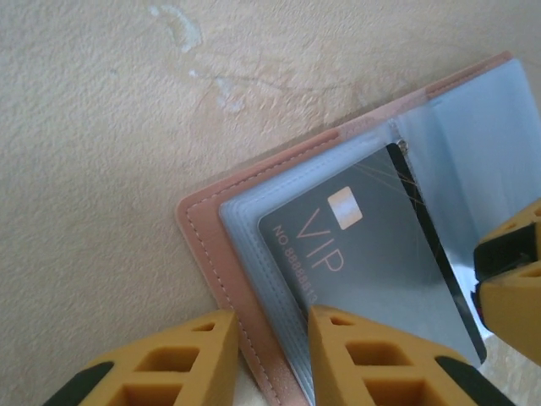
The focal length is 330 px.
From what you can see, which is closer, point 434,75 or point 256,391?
point 256,391

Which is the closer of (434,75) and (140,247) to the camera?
(140,247)

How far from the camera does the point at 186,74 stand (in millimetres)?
92

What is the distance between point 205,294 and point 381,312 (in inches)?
2.17

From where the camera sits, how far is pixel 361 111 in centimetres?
11.7

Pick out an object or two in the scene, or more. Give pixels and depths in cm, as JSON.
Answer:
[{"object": "stitched pink card holder", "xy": [203, 254], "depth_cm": 9.4}, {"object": "glossy card", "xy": [372, 254], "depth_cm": 10.2}]

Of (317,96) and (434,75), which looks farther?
(434,75)

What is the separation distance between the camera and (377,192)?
104 mm

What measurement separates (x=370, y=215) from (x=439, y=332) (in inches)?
1.94

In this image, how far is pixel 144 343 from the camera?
2.82 inches

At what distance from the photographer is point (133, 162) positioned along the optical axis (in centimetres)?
8.6

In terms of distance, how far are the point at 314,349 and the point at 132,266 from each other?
0.05 metres

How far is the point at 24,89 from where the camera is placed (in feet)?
0.25

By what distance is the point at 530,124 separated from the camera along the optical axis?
0.14 metres

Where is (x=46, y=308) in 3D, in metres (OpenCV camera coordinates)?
(-0.053, 0.026, 0.078)

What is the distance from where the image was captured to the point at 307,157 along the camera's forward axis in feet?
0.35

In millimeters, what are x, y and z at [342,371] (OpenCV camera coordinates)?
(14, 31, 59)
